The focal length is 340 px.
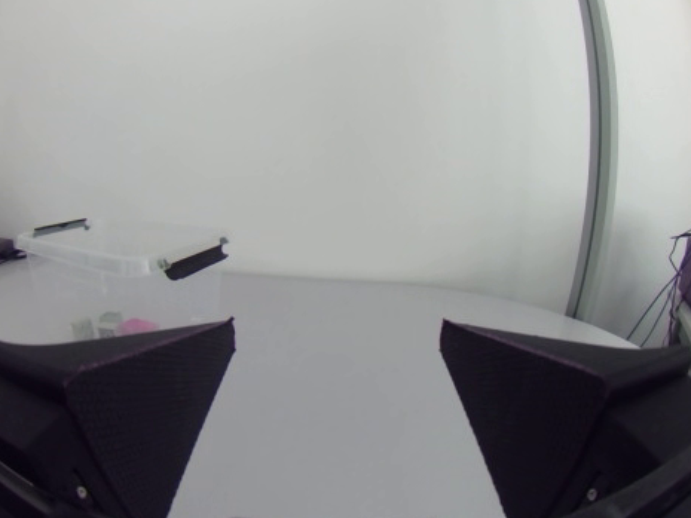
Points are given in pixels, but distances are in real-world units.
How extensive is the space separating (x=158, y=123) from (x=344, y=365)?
724mm

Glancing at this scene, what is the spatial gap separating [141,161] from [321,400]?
741mm

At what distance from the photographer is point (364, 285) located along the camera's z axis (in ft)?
2.54

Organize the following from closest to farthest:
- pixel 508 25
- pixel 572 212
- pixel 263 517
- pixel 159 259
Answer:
pixel 263 517 < pixel 159 259 < pixel 508 25 < pixel 572 212

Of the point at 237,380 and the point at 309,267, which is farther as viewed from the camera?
the point at 309,267

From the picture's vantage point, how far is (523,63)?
686 millimetres

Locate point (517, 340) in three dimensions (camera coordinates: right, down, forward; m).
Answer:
(0.039, 0.019, 0.069)

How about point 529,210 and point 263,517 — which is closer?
point 263,517

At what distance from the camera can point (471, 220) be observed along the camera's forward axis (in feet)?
2.61

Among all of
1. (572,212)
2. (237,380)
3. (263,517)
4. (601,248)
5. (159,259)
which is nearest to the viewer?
(263,517)

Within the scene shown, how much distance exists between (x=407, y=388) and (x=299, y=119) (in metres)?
0.61

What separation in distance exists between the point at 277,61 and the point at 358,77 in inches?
7.77

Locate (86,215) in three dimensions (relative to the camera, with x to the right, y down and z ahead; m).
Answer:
(-0.745, -0.114, 0.762)

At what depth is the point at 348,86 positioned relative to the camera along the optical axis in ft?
2.31

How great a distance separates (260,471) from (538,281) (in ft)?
2.83

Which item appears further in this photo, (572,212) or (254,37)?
(572,212)

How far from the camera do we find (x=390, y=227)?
2.606 feet

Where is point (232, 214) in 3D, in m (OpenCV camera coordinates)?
(-0.271, -0.106, 0.776)

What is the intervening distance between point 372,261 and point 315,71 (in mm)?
474

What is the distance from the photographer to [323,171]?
0.76 meters

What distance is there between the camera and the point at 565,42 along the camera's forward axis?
26.07 inches

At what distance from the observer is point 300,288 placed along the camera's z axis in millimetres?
732

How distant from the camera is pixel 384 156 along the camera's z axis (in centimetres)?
75.1
